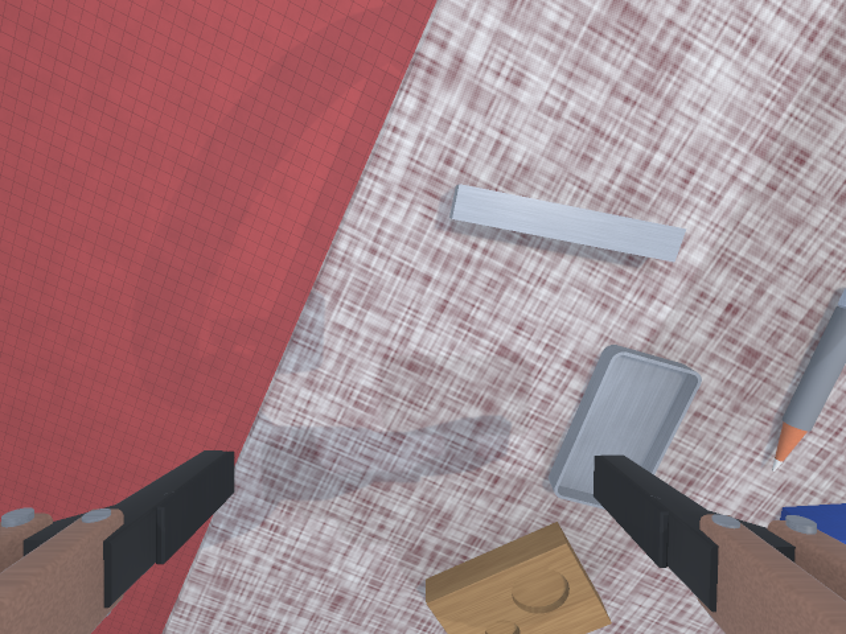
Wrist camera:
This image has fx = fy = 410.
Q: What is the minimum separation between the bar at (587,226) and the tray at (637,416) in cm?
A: 4.2
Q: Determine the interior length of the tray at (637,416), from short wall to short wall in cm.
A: 7.6
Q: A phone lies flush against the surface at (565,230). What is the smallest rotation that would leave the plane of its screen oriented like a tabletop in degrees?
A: 0
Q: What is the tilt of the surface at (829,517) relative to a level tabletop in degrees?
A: 90
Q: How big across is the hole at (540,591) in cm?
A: 2.9
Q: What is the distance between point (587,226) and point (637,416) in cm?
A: 10.0
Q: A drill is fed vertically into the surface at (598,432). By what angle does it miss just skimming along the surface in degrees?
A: 90
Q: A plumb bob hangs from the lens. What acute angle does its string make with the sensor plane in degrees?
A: 74
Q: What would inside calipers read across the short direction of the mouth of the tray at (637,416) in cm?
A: 4.0
